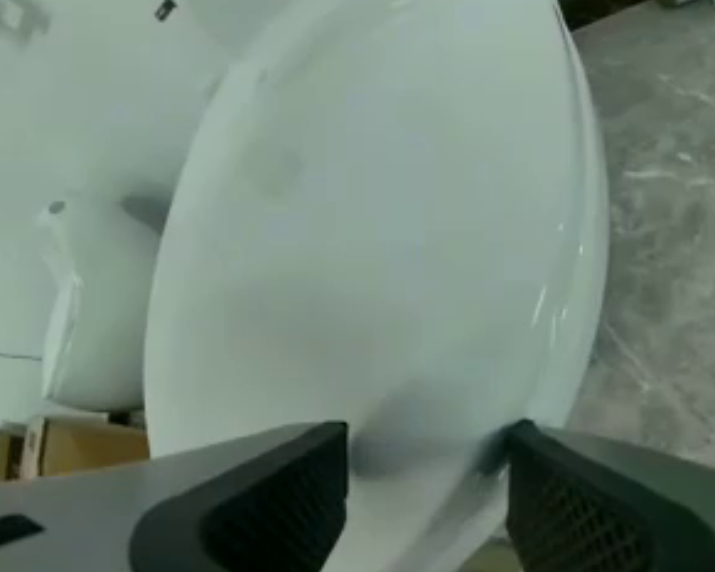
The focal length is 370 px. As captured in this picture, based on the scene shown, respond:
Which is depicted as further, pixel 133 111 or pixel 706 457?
pixel 133 111

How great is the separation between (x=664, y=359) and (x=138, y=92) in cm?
122.9

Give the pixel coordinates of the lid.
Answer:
(379,229)

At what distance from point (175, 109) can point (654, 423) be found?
47.17 inches

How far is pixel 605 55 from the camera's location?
52.6cm

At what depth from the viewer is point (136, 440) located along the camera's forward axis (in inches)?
26.45

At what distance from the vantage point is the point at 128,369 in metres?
1.057

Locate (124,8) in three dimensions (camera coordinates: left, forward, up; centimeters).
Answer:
(53.1, 62.9, 57.1)

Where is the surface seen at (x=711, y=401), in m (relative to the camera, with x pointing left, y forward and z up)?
(-0.405, 0.312, -0.151)

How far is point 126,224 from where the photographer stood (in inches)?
43.75

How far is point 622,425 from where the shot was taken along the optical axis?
0.382 meters

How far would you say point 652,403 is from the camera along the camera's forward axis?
363mm

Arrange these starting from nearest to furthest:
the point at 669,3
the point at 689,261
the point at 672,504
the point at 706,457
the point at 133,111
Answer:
the point at 672,504, the point at 706,457, the point at 689,261, the point at 669,3, the point at 133,111

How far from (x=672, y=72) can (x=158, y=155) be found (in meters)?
1.331

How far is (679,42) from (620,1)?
0.561 ft

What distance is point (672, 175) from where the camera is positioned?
0.405m

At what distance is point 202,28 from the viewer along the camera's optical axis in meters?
0.399

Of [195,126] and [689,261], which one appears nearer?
[689,261]
